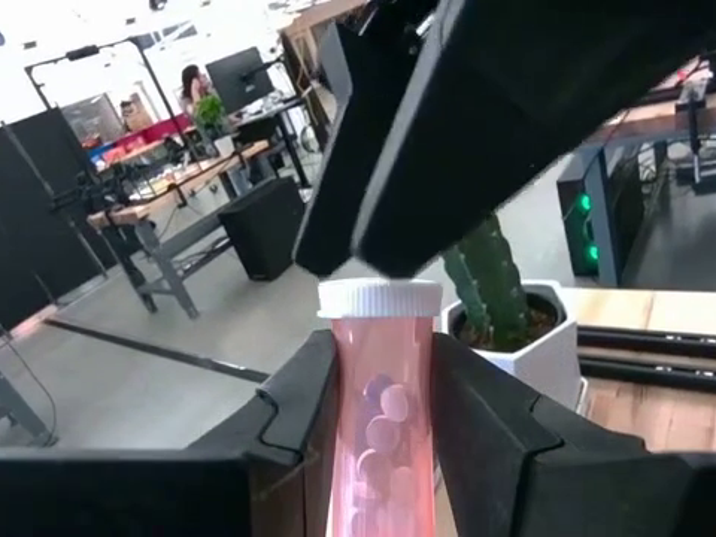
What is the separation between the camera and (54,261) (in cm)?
434.4

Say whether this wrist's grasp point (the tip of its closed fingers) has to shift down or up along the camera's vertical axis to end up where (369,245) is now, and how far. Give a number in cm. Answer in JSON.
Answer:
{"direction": "up", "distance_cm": 2.5}

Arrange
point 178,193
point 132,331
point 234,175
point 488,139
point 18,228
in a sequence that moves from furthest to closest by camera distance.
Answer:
point 18,228, point 234,175, point 132,331, point 178,193, point 488,139

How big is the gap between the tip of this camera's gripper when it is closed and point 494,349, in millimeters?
401

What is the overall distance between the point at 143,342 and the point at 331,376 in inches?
133.28

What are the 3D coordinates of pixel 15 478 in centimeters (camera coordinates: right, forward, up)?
(-2.4, 3.3, -1.5)

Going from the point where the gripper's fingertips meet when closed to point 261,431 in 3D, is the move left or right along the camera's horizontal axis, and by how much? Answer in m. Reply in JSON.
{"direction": "left", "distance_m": 0.020}

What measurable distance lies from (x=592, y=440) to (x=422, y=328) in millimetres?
42

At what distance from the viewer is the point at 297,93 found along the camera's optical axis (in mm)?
4129

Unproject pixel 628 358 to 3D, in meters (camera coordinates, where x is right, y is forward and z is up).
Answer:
(0.313, 0.563, -0.105)

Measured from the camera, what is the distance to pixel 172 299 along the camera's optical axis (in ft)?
11.94

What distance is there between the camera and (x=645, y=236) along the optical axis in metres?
2.12

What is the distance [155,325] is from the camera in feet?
10.87

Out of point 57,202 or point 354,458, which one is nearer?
point 354,458

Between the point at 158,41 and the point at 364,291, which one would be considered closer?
the point at 364,291

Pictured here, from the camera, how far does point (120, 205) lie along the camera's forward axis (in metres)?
3.13

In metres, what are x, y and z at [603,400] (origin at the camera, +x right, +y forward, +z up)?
(0.273, 0.540, -0.147)

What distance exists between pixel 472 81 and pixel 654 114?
4.881 ft

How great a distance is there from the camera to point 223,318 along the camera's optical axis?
305.3 cm

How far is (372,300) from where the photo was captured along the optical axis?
0.10 meters

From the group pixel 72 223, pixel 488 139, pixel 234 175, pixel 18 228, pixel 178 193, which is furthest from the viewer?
pixel 72 223

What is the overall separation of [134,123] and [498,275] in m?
4.49

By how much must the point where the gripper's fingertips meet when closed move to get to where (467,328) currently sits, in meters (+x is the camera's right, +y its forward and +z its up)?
(0.109, 0.408, -0.045)

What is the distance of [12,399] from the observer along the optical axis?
2.36 m

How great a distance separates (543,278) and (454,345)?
232.1cm

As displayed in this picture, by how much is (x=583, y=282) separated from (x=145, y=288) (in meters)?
2.80

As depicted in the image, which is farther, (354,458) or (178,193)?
(178,193)
